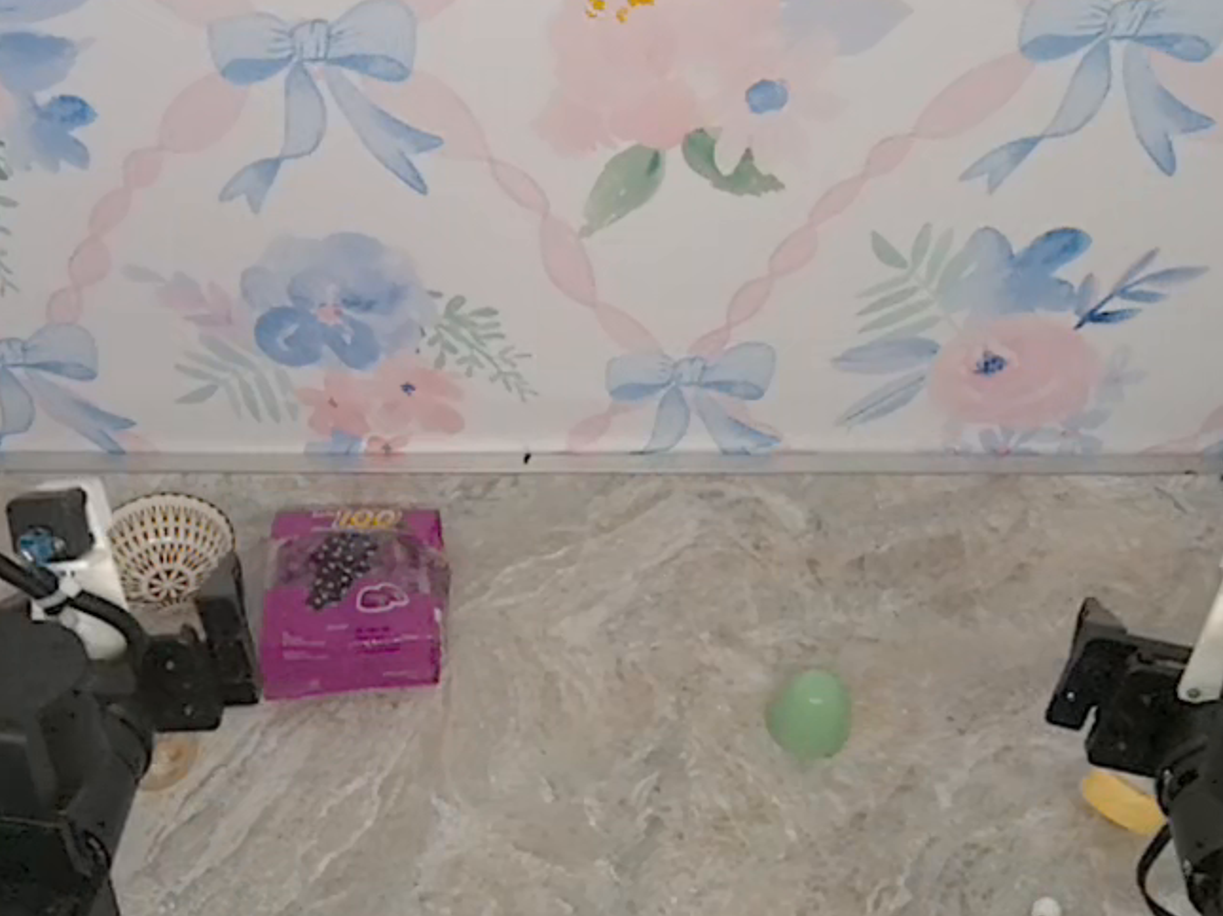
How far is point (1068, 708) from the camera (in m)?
0.750
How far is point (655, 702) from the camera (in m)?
1.079
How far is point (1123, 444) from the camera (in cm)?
127.2
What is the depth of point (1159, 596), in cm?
115.3
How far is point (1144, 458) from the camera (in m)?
1.277
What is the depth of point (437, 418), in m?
1.244
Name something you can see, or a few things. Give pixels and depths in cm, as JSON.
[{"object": "green bottle cap", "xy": [810, 712], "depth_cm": 104.4}, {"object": "purple snack box", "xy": [355, 598], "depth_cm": 105.7}]
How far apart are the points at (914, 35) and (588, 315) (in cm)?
32.1
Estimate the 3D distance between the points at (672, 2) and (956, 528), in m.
0.498
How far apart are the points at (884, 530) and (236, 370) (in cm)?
56.6
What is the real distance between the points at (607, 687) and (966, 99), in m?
0.501
